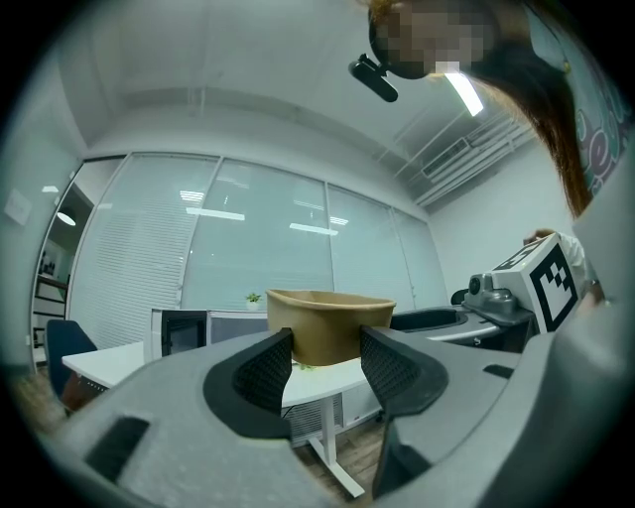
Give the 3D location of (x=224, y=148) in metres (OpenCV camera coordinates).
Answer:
(-0.957, -1.048, 1.137)

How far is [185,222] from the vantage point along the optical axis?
0.824 m

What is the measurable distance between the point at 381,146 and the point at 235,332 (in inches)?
116.88

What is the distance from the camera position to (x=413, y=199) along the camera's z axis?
2.406m

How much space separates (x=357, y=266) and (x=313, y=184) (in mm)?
947

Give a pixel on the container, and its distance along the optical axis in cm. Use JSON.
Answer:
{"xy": [327, 313], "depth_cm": 8.8}

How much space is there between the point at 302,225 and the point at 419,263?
64.67 inches

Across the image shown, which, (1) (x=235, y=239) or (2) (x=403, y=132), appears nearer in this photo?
(1) (x=235, y=239)

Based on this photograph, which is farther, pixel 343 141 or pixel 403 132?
pixel 343 141

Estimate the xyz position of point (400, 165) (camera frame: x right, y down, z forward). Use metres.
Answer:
(1.428, -1.636, 2.315)

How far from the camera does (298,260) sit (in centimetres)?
111.0

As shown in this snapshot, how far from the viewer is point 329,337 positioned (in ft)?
0.292

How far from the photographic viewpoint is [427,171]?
6.345 ft

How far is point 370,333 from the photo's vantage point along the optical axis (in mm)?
85

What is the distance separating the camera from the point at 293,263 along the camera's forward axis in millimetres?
1085

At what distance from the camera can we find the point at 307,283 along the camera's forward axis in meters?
1.080

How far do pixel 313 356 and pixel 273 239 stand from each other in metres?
1.068

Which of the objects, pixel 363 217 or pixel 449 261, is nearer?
pixel 363 217
